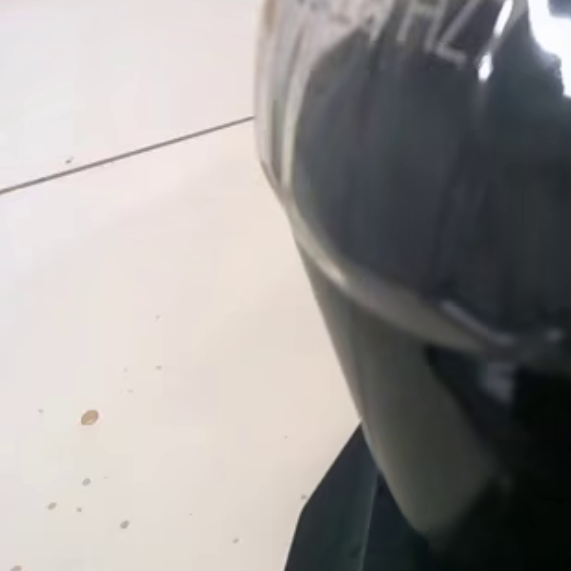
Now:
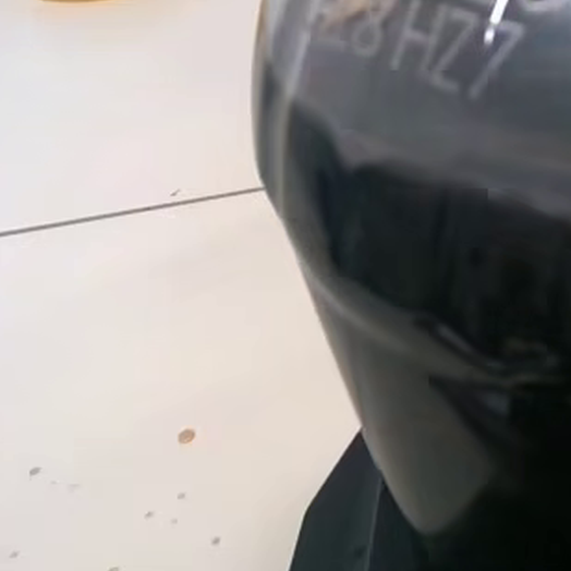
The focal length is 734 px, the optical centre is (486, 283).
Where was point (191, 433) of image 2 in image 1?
[111, 408]
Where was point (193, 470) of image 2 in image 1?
[115, 447]
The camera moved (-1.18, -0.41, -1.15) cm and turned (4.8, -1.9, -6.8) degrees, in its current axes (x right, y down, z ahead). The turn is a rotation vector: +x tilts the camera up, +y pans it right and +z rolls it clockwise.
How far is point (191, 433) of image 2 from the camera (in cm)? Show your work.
In image 1: (111, 408)
Lens distortion: small
Corrected for the turn = (111, 408) rotated by (-4.8, 1.9, 6.8) degrees = (120, 425)
Disparity in x = 120 - 191 = -71 px
Pixels from centre = 120 - 486 = -366 px
Depth = (focal length * move right - pixels from centre * move ahead) / disparity = (734 * (-1.18) - (-366) * (-1.15)) / (-71) = (-866.12 - 420.9) / (-71) = -1287.02 / (-71) = 18.1 cm
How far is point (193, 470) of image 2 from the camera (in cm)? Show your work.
In image 1: (115, 447)
Lens distortion: small
Corrected for the turn = (115, 447) rotated by (-4.8, 1.9, 6.8) degrees = (118, 465)
Disparity in x = 118 - 193 = -75 px
Pixels from centre = 118 - 486 = -368 px
Depth = (focal length * move right - pixels from centre * move ahead) / disparity = (734 * (-1.18) - (-368) * (-1.15)) / (-75) = (-866.12 - 423.2) / (-75) = -1289.32 / (-75) = 17.2 cm
